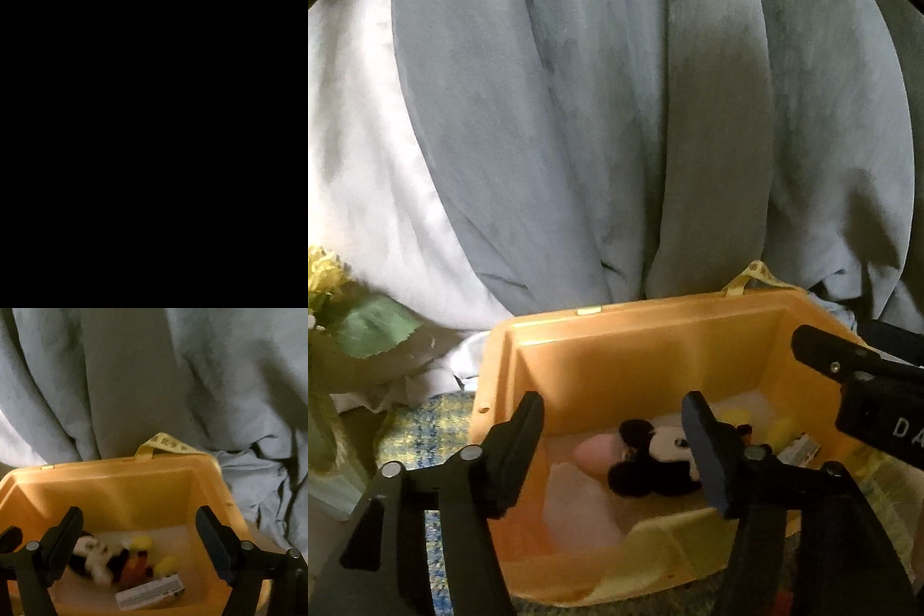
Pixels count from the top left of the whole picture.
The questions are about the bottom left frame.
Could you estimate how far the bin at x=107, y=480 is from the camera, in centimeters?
23 centimeters

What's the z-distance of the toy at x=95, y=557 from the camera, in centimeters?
20 centimeters

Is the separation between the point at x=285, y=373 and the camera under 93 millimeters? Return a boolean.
false

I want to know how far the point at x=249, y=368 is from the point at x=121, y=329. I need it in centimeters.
15 centimeters

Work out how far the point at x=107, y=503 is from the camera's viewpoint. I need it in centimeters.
25 centimeters

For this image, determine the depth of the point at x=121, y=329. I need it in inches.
6 inches

